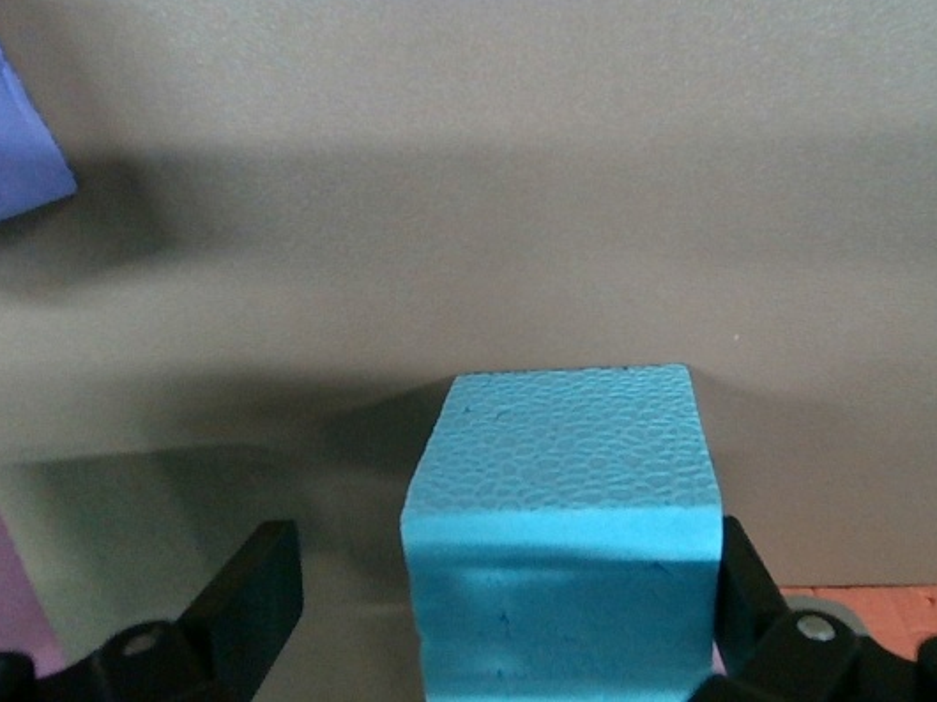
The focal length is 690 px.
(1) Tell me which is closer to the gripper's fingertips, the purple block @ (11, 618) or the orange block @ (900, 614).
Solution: the orange block
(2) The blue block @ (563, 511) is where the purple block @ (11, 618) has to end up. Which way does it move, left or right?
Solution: right
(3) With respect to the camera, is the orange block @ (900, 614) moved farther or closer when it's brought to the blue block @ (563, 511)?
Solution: closer
